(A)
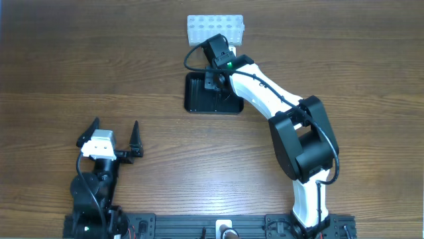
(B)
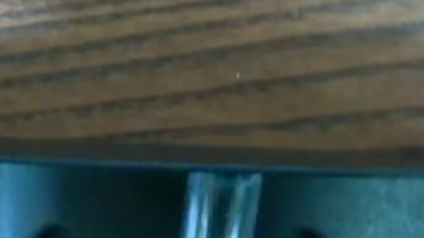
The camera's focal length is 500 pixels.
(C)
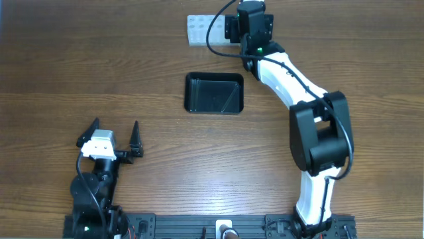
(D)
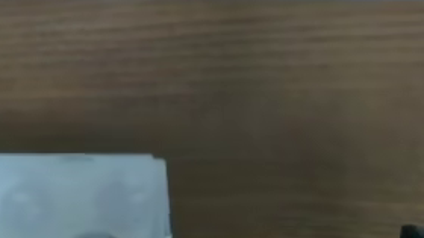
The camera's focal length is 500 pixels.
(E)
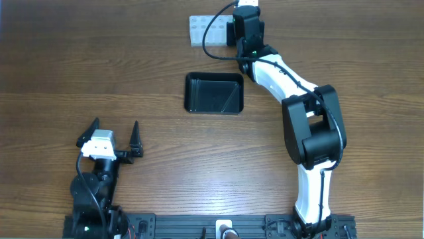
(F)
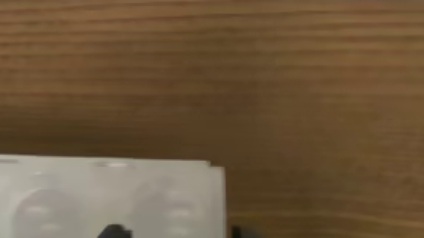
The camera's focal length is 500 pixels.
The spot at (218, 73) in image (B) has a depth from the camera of 0.123 m.
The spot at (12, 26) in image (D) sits 0.300 m from the camera.
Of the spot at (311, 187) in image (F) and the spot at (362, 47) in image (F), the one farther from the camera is the spot at (362, 47) in image (F).
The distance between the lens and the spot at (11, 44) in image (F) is 0.258 m.
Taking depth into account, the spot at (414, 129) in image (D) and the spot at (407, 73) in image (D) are 0.038 m apart.
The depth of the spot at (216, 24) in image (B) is 0.121 m.
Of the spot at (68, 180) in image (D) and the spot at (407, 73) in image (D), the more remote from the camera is the spot at (407, 73) in image (D).
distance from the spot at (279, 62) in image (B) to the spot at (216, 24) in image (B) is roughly 0.018 m
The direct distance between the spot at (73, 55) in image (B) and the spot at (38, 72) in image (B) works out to 0.011 m.
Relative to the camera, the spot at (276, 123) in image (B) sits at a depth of 0.123 m.
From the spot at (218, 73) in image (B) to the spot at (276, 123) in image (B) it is 0.019 m.
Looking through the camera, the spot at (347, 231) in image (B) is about 0.124 m away.
